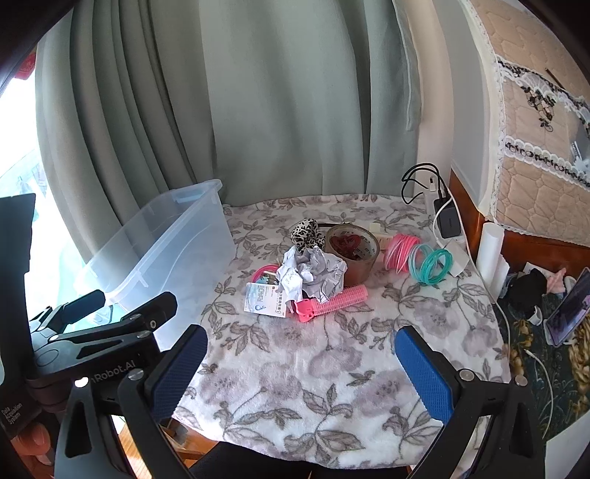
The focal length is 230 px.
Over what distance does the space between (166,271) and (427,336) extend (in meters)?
0.372

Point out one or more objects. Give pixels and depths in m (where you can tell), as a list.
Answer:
- leopard-print scrunchie [305,230]: 0.392 m
- clear plastic bin [162,247]
- phone [569,309]
- floral-covered table [313,368]: 0.266 m
- pink hair clip [329,305]
- tape roll [351,252]

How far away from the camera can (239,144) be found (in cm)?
50.1

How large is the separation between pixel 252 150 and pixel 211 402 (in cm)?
53.3

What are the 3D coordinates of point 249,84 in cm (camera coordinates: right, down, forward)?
(-10.7, -37.7, 37.2)

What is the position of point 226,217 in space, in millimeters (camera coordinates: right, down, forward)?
(-208, -121, 620)

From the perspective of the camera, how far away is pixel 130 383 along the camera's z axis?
0.055 metres

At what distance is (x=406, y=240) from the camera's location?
326 mm

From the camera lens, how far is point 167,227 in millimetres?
469

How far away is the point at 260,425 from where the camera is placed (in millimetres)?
215

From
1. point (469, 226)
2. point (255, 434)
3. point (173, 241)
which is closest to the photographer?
point (255, 434)

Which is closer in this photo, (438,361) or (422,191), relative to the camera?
(438,361)

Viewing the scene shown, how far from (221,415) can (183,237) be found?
260mm

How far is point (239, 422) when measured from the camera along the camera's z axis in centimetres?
22.0

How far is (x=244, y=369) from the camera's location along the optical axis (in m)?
0.281

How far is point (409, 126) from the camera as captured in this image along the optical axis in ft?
1.129

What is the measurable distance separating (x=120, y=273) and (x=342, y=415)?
45.3cm

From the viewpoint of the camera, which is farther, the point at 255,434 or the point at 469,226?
the point at 469,226
